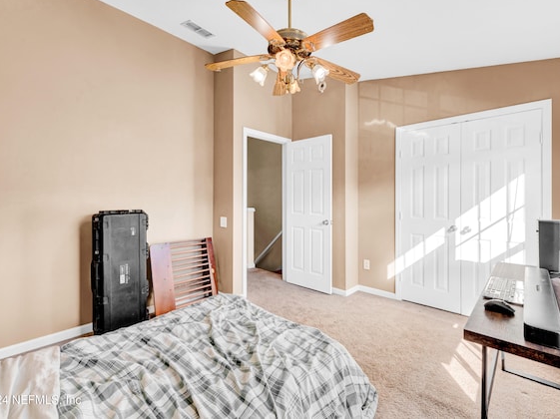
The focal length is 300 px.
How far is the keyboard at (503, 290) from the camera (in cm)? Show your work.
Opposite edges: (482, 291), (524, 298)
Actual size ≈ 25.0 cm
Size in pixels = √((524 - 482)² + (298 - 291)²) = 43 px
Distance from the camera = focal length × actual size / size in pixels = 300 × 25.0 / 43 = 174.4 cm
